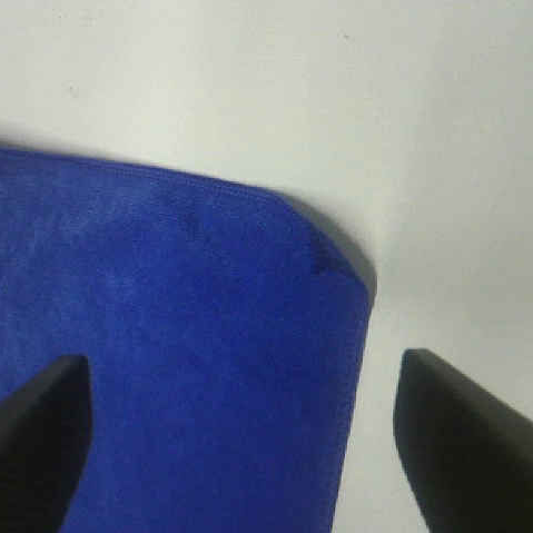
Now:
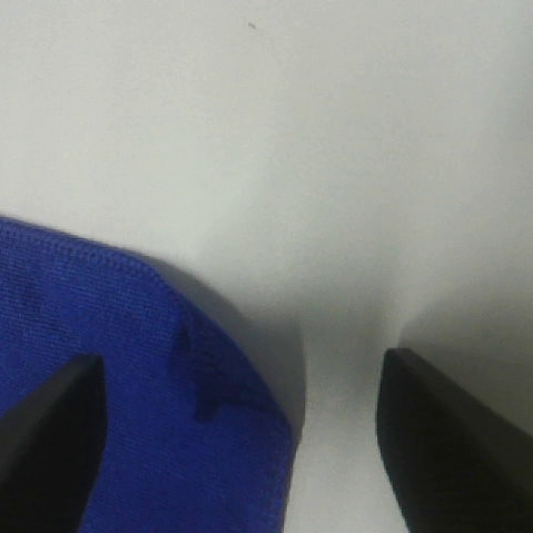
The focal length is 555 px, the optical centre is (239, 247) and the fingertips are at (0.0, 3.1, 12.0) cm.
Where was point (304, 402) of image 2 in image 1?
[372, 270]
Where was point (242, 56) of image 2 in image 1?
[339, 56]
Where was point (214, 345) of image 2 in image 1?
[317, 241]
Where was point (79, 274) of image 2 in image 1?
[225, 203]
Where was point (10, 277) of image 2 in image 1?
[178, 209]
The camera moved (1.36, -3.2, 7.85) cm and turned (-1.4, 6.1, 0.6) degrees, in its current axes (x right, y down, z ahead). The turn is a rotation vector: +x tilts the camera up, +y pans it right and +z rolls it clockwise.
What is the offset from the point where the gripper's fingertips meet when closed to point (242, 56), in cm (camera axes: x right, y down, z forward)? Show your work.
Same point in image 1: (339, 56)
Lens distortion: small
Corrected for the turn = (339, 56) rotated by (1.4, -6.1, -0.6) degrees = (277, 43)
Disparity in x = 277 - 242 = 35 px
Pixels from centre = 277 - 239 = 38 px
Depth = (focal length · move right - pixels from centre · move ahead) / disparity = (555 · 1.36 - 38 · 7.85) / 35 = (754.8 - 298.3) / 35 = 456.5 / 35 = 13.0 cm
Right of the camera = (x - centre x) · depth / focal length = (242 - 239) · 13.0 / 555 = 0.1 cm
Down from the camera = (y - centre y) · depth / focal length = (56 - 247) · 13.0 / 555 = -4.5 cm
From the fingertips = (right, down, depth) - fingertips = (0.1, -4.5, 13.0) - (0.0, 3.1, 12.0) = (0.1, -7.6, 1.0) cm
Would the fingertips close on that exact spot? no
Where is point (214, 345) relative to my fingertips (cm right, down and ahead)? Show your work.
Same point in image 1: (317, 241)
Lens distortion: small
Corrected for the turn = (317, 241) rotated by (1.4, -6.1, -0.6) degrees = (257, 227)
Disparity in y = 227 - 345 = -118 px
Pixels from centre = 227 - 247 = -20 px
Depth = (focal length · move down - pixels from centre · move ahead) / disparity = (555 · (-3.2) - (-20) · 7.85) / (-118) = (-1776 - (-157)) / (-118) = -1619 / (-118) = 13.7 cm
Right of the camera = (x - centre x) · depth / focal length = (214 - 239) · 13.7 / 555 = -0.6 cm
Down from the camera = (y - centre y) · depth / focal length = (345 - 247) · 13.7 / 555 = 2.4 cm
From the fingertips = (right, down, depth) - fingertips = (-0.6, 2.4, 13.7) - (0.0, 3.1, 12.0) = (-0.6, -0.7, 1.7) cm
Would the fingertips close on that exact spot? no
